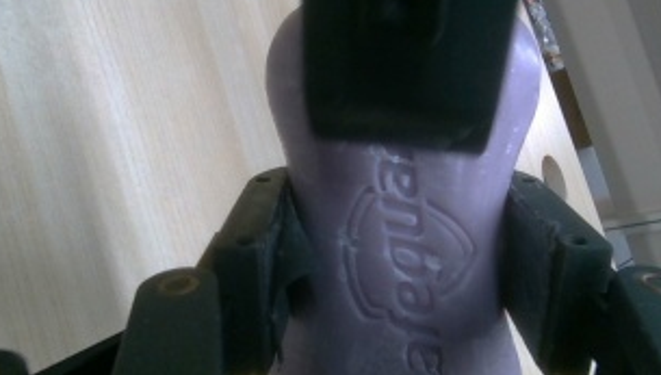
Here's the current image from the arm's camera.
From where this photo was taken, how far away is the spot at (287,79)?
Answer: Roughly 3.0 in.
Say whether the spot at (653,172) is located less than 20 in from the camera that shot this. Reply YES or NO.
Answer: NO
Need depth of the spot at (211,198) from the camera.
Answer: The camera is 7.6 in from the spot at (211,198).
